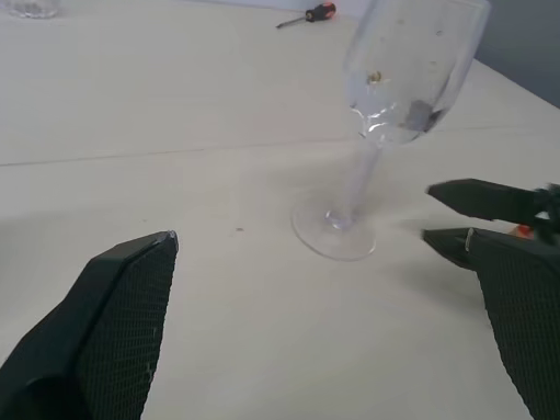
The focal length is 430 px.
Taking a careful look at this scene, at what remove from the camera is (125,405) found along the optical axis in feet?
0.24

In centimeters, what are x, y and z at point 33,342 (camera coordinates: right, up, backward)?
(-3.5, -1.9, -6.2)

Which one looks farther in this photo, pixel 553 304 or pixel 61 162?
pixel 61 162

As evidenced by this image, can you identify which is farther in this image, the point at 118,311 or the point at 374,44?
the point at 374,44

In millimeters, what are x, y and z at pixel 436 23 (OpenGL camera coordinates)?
(83, 99, -226)

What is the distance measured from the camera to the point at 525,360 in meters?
0.08

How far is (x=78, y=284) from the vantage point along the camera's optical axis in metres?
0.07

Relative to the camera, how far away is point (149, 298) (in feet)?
0.28

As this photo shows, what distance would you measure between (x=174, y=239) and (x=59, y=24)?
0.49m

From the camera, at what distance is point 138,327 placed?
7.8 cm

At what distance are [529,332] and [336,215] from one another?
268 millimetres

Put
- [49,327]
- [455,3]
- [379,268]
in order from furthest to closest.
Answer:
[379,268], [455,3], [49,327]

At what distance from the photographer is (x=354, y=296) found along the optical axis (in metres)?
0.28

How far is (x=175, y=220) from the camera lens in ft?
0.98

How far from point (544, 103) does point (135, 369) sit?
2.800 feet

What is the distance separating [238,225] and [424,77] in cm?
15.6

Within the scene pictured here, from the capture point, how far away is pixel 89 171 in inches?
12.38

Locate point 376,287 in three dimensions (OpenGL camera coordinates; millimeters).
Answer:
(66, -53, -296)

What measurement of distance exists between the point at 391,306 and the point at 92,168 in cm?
23.3

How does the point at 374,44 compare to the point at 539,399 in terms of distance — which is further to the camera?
the point at 374,44

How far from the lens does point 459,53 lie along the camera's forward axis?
231 millimetres

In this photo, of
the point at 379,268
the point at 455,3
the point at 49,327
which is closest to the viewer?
the point at 49,327

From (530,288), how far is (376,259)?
0.797 ft
